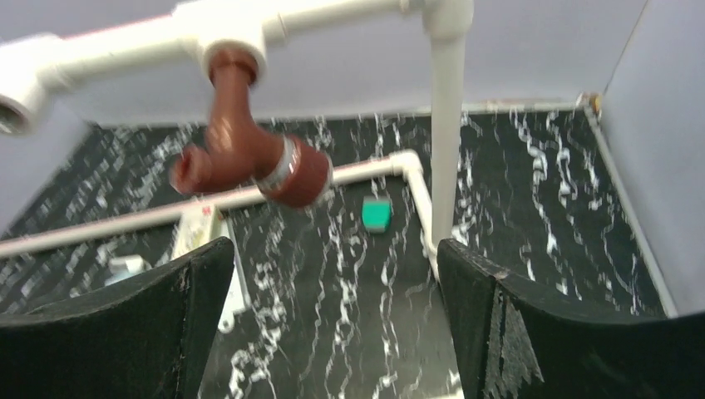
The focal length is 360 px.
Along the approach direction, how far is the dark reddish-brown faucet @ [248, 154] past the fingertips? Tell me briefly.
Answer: 1.6 inches in the pointing direction.
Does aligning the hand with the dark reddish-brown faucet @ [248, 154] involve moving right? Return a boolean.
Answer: False
